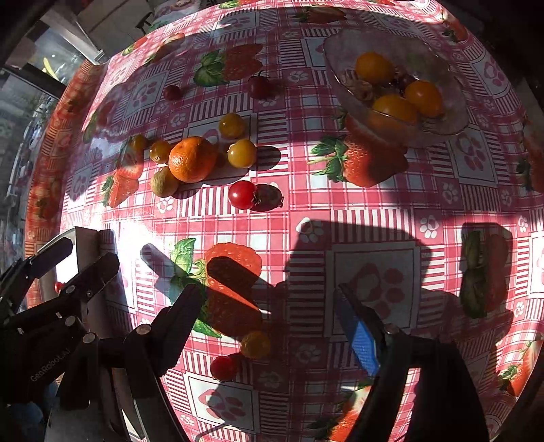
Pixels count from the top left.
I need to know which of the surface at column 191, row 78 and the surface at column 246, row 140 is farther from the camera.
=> The surface at column 191, row 78.
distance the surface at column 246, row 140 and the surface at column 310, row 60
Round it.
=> 13 cm.
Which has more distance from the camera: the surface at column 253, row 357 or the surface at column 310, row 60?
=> The surface at column 310, row 60.
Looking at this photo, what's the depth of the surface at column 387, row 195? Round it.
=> 14 cm.
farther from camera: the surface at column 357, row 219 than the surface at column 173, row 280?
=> Nope.
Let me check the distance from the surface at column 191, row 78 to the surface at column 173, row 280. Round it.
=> 23 cm.
